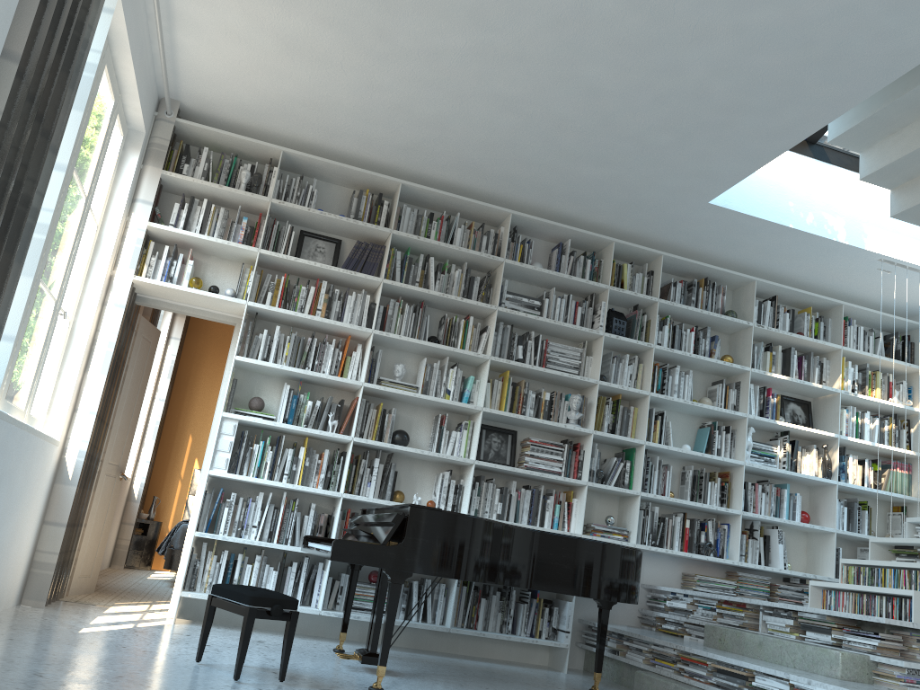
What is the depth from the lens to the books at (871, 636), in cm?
396.5
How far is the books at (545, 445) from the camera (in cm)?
576.9
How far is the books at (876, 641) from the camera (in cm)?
396.0
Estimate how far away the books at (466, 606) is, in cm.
537.8
